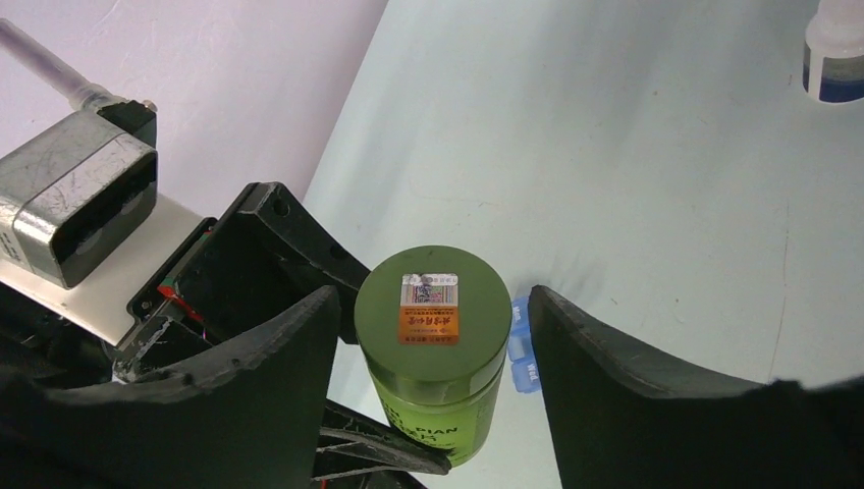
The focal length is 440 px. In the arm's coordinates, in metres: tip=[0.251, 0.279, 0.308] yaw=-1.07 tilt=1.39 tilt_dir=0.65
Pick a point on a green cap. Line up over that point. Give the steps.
Green cap: at (439, 369)
Going straight down, the gripper lands at: (434, 296)
Error right in the image ≈ 0.012 m
Error up in the image ≈ -0.027 m
Image right, in the arm's axes = (cos(yaw), sin(yaw)) = (cos(-1.07), sin(-1.07)) = (0.480, -0.877)
Image up, in the arm's axes = (-sin(yaw), cos(yaw)) = (0.877, 0.480)
Move = error right · image right + error up · image up = 0.012 · (0.480, -0.877) + (-0.027) · (0.877, 0.480) = (-0.018, -0.023) m
Target = tip + move = (0.251, 0.279) + (-0.018, -0.023) = (0.233, 0.256) m
Length of the move = √((-0.018)² + (-0.023)²) = 0.029 m
Lined up before the move (within 0.02 m)? 0.029 ≥ 0.02, so no
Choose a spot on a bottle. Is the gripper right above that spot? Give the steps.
Bottle: at (835, 30)
Going straight down, the gripper lands at: (434, 296)
Error right in the image ≈ 0.174 m
Error up in the image ≈ 0.203 m
Image right, in the arm's axes = (cos(yaw), sin(yaw)) = (cos(-1.07), sin(-1.07)) = (0.480, -0.877)
Image up, in the arm's axes = (-sin(yaw), cos(yaw)) = (0.877, 0.480)
Move = error right · image right + error up · image up = 0.174 · (0.480, -0.877) + 0.203 · (0.877, 0.480) = (0.262, -0.055) m
Target = tip + move = (0.251, 0.279) + (0.262, -0.055) = (0.513, 0.224) m
Length of the move = √(0.262² + (-0.055)²) = 0.268 m
Lined up (within 0.02 m)? 0.268 ≥ 0.02, so no
